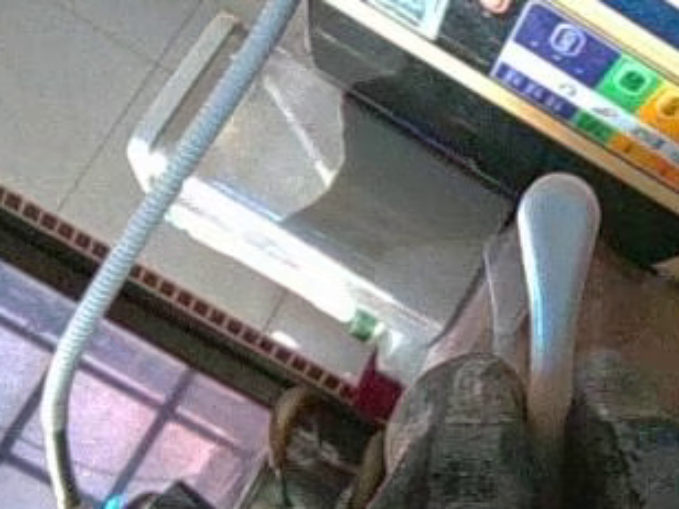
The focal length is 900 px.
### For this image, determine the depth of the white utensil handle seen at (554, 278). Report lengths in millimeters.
86

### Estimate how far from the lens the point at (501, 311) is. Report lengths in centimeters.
46.8

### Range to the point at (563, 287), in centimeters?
8.6

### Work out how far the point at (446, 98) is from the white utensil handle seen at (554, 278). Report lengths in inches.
14.4

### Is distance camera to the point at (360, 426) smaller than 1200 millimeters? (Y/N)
Y

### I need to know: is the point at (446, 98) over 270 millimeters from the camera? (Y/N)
Y

